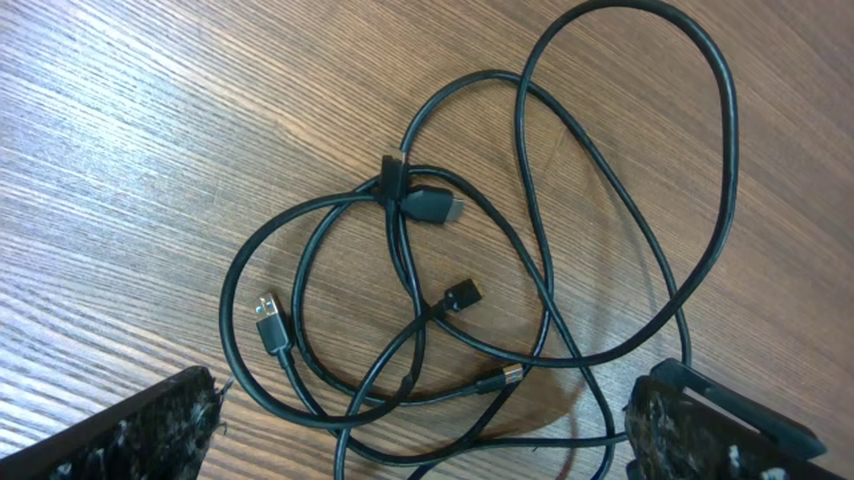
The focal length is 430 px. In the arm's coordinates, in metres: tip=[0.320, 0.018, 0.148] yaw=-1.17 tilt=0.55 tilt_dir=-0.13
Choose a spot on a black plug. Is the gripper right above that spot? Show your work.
Black plug: pixel (431, 206)
Spot straight below the gripper: (340, 302)
Error right in the image ≈ 0.050 m
Error up in the image ≈ 0.056 m
Image right, in the arm's axes = (cos(yaw), sin(yaw)) = (cos(-1.17), sin(-1.17)) = (0.390, -0.921)
Image up, in the arm's axes = (-sin(yaw), cos(yaw)) = (0.921, 0.390)
Move = error right · image right + error up · image up = 0.050 · (0.390, -0.921) + 0.056 · (0.921, 0.390) = (0.071, -0.024) m
Goal = tip + move = (0.320, 0.018) + (0.071, -0.024) = (0.391, -0.006) m
Length of the move = √(0.071² + (-0.024)²) = 0.075 m
Lined up (within 0.02 m)? 0.075 ≥ 0.02, so no
